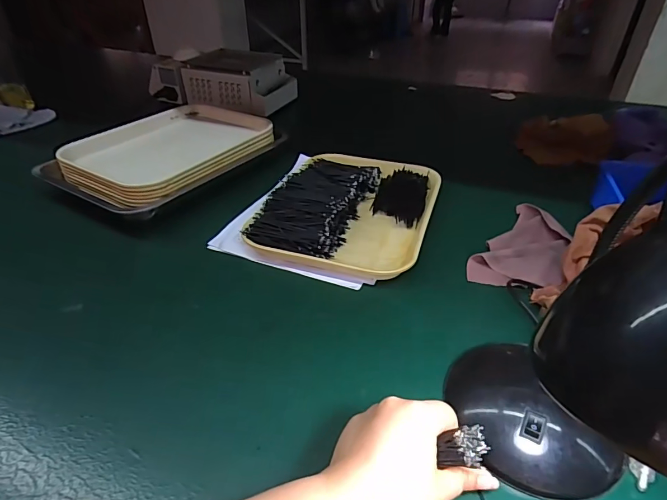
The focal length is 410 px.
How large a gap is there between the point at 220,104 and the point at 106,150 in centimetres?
29.4

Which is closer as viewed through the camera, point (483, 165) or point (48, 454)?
point (48, 454)

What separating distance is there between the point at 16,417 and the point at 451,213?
0.580 meters

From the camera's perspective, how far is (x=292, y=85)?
93.2 cm

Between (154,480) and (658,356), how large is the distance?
314 mm

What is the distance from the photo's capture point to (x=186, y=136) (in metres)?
0.763

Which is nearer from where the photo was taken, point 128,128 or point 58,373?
point 58,373

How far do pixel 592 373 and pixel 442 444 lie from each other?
0.498ft

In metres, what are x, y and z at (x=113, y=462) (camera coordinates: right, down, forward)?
(-0.164, 0.158, 0.305)

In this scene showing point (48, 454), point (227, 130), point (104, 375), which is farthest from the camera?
point (227, 130)

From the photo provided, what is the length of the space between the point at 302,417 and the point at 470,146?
1210mm

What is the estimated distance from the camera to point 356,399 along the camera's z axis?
0.352 metres

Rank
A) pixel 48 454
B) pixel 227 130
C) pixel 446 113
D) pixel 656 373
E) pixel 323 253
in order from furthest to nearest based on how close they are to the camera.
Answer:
pixel 446 113
pixel 227 130
pixel 323 253
pixel 48 454
pixel 656 373

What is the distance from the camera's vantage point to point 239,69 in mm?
836

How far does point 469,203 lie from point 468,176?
2.344 feet

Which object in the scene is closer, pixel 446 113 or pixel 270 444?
pixel 270 444

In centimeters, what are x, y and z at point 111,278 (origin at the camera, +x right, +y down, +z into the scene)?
(-26.2, 3.3, 48.4)

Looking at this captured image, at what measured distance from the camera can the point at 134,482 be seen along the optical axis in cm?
29.3

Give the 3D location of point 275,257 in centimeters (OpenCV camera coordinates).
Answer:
(-6.9, 0.9, 48.8)

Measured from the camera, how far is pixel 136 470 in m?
0.301

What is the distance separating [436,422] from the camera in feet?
0.885

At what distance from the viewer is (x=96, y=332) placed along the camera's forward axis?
427 mm

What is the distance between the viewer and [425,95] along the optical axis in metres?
1.327
